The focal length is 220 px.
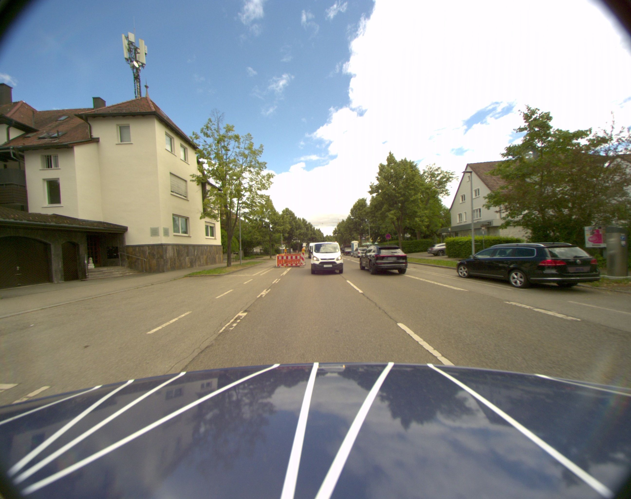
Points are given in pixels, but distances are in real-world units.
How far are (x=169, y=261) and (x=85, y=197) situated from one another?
6179 millimetres

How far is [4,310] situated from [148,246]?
29.6 feet

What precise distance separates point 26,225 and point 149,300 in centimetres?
789

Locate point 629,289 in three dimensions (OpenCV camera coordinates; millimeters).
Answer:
(9932, 1176, 7036)

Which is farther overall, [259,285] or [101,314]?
[259,285]

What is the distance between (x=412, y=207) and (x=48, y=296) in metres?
24.7

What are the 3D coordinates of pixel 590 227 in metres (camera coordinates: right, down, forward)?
(14.63, -1.30, 11.85)

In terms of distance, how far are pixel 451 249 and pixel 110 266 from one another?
2815cm

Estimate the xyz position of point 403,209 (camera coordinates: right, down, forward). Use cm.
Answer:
(960, -467, 2457)

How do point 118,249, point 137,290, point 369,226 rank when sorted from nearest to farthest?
1. point 137,290
2. point 118,249
3. point 369,226

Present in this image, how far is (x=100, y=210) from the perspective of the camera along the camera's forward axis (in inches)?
595

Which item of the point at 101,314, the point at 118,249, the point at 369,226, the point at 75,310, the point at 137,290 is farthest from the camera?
the point at 369,226

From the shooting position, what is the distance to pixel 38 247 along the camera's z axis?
11.8 metres

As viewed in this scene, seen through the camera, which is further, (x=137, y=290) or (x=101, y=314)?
(x=137, y=290)

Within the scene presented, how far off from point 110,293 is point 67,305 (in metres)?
1.93

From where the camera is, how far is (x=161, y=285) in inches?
456

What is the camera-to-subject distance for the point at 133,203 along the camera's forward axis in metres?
15.2

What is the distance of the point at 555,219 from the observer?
11.8 metres

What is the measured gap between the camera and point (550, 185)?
38.5 feet

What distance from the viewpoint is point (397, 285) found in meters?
9.57

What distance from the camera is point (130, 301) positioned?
26.2ft

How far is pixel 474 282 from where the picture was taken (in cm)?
974

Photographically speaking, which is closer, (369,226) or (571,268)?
(571,268)
